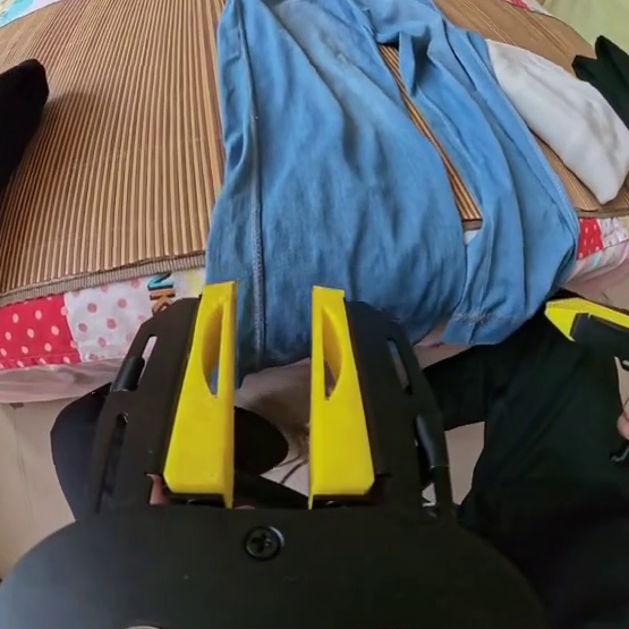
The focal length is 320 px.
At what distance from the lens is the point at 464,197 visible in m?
0.311

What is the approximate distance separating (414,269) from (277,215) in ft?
0.435

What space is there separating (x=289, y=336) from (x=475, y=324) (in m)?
0.205

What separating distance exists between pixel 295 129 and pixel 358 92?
0.108 m

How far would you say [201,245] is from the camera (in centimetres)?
25.3

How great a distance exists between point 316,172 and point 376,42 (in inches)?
12.46

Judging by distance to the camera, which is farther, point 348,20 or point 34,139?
point 348,20

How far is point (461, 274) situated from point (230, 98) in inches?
12.33

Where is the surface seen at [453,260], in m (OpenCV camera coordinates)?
(0.136, -0.051, 0.292)

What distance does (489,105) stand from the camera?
34.5cm

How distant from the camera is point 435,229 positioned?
0.945ft

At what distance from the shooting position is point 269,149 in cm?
28.3

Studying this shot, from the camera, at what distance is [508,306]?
0.317m

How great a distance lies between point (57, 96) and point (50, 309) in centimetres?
34.3

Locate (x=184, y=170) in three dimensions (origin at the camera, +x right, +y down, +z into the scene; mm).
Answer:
(-125, -139, 272)

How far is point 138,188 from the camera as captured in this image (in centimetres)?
26.2

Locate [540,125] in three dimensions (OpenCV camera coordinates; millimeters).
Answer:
(342, -268, 355)

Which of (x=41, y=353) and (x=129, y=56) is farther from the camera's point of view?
(x=129, y=56)

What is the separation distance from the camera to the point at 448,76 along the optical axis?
33.9cm

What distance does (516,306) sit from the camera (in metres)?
0.315
